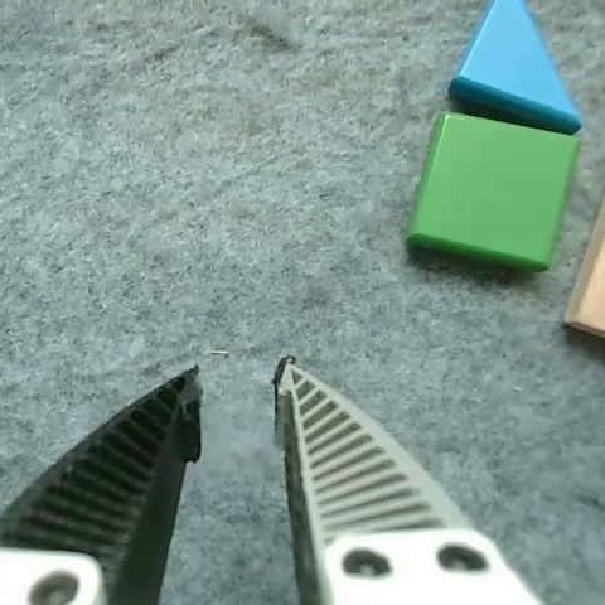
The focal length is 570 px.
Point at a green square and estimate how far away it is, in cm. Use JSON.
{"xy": [494, 185], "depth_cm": 14.4}
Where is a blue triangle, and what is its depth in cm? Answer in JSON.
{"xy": [508, 72], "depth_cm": 14.7}
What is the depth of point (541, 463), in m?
0.15
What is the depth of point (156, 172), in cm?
16.9
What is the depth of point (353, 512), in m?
0.09
